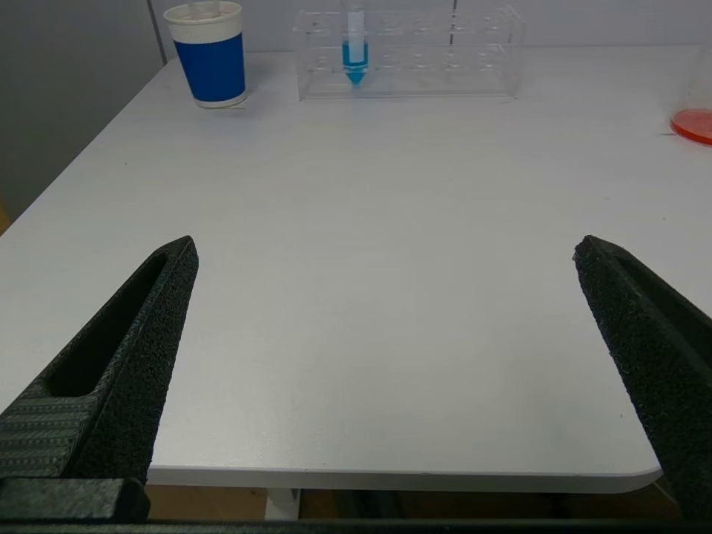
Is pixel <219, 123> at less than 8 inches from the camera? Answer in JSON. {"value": false}
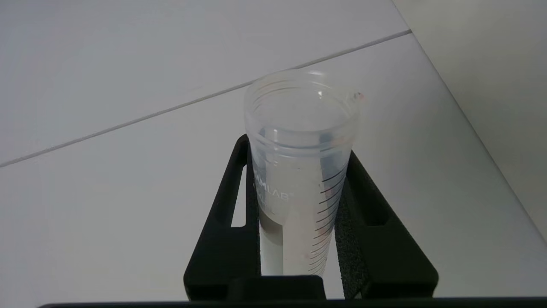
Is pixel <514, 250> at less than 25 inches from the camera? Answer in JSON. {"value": true}
